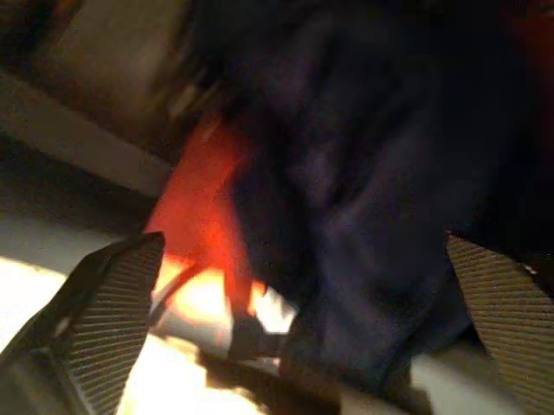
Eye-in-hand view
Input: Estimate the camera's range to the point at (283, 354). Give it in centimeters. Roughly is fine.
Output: 19 centimeters
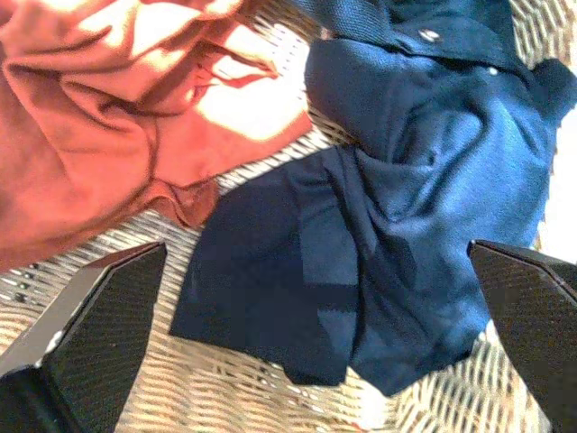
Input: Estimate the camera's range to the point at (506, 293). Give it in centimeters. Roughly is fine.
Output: 9 centimeters
